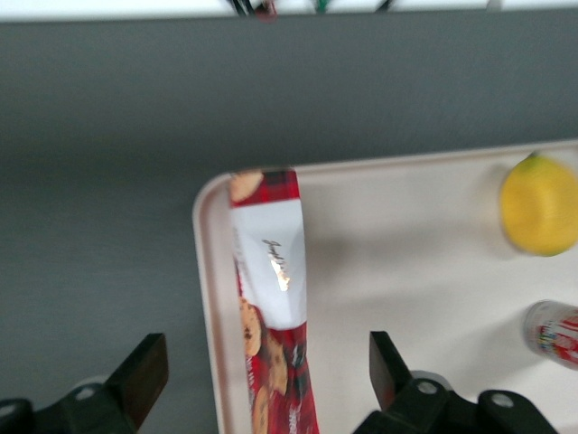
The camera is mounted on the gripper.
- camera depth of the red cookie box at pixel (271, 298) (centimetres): 20.2
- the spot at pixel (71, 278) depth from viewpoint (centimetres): 27.7
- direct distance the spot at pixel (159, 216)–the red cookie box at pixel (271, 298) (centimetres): 13.8
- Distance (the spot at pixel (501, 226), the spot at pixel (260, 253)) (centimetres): 25.1
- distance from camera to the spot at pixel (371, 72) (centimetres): 31.7
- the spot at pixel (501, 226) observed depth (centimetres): 32.8
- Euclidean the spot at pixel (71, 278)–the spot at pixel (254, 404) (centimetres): 17.3
